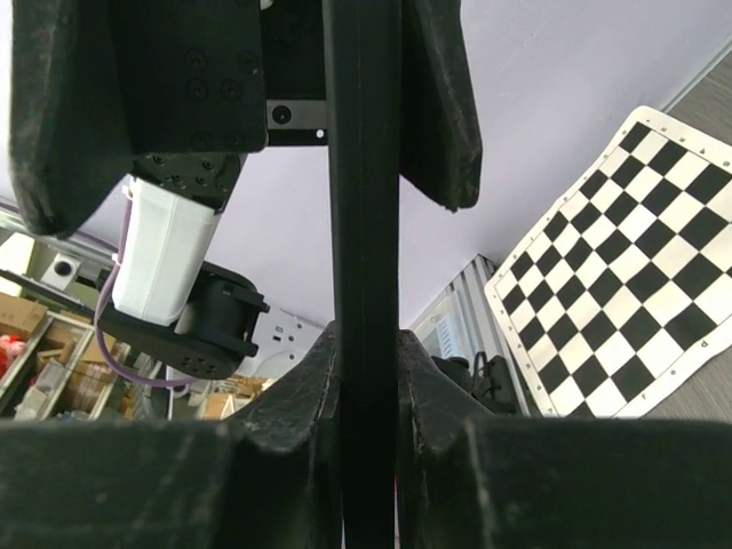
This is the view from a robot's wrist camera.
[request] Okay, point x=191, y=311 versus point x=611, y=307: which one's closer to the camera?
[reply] The nearer to the camera, of point x=191, y=311 and point x=611, y=307, is point x=191, y=311.
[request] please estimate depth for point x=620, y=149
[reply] The depth of point x=620, y=149 is 63 cm.
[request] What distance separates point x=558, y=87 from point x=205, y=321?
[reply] The segment joining point x=558, y=87 and point x=205, y=321 has a length of 54 cm.
